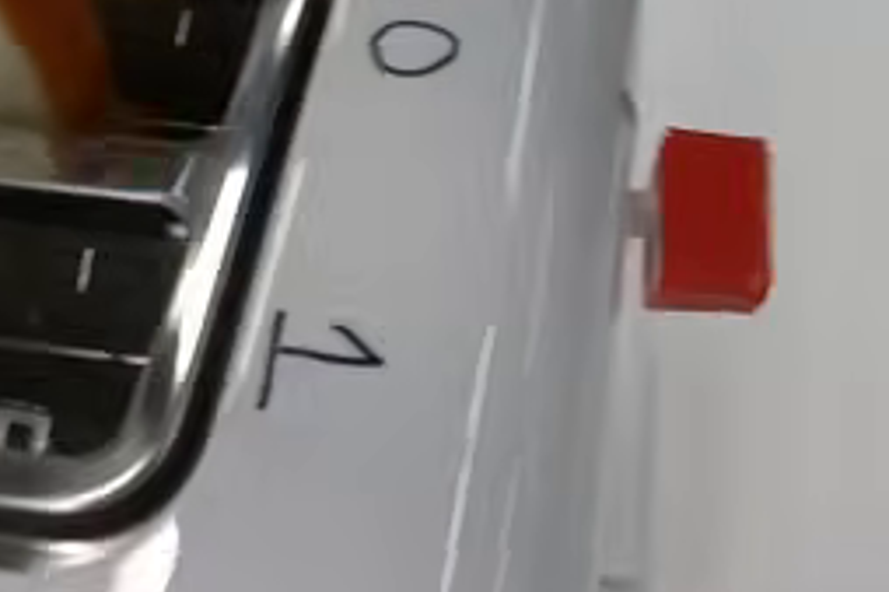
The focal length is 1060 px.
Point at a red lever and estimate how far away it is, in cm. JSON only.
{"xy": [708, 264], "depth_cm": 19.2}
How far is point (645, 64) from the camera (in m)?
0.46
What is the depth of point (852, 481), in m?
0.36
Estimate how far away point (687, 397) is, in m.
0.38
